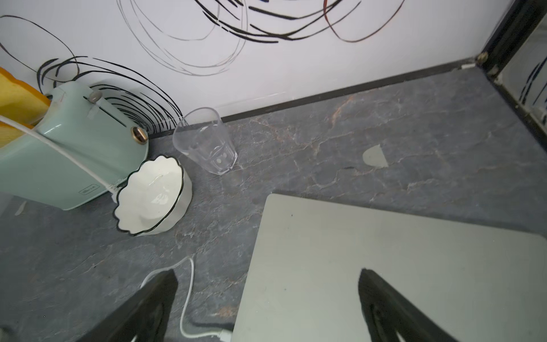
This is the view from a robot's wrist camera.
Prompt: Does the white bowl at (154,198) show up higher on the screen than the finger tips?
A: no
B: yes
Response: B

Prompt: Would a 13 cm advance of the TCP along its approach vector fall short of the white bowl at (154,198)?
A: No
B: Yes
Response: B

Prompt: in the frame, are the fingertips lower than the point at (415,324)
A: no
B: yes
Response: A

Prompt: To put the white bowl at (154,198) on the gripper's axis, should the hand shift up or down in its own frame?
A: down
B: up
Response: A

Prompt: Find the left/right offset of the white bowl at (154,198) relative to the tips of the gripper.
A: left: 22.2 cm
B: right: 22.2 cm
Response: A

